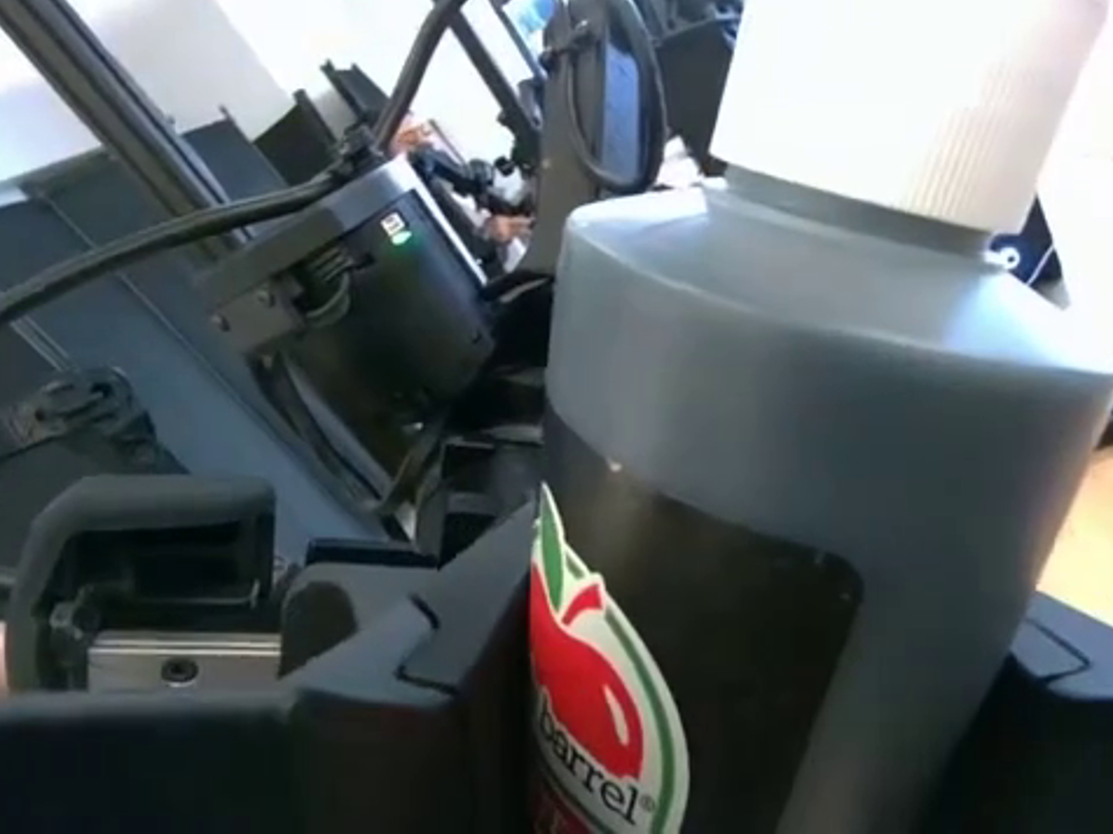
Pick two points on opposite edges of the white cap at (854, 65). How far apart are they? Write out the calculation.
True span ≈ 2.7 cm
Endpoints: (739, 37), (1061, 118)
Span in pixels = sqrt((1061 - 739)^2 + (118 - 37)^2) = 332 px
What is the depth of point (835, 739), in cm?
6.3
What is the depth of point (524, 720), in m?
0.079
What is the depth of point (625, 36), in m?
0.350
